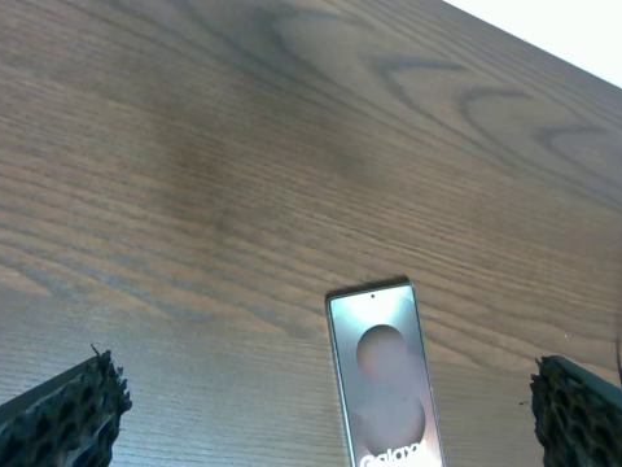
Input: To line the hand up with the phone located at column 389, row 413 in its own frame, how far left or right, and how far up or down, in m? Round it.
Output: right 0.06 metres; down 0.20 metres
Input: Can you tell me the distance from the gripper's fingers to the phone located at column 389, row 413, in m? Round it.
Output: 0.27 metres
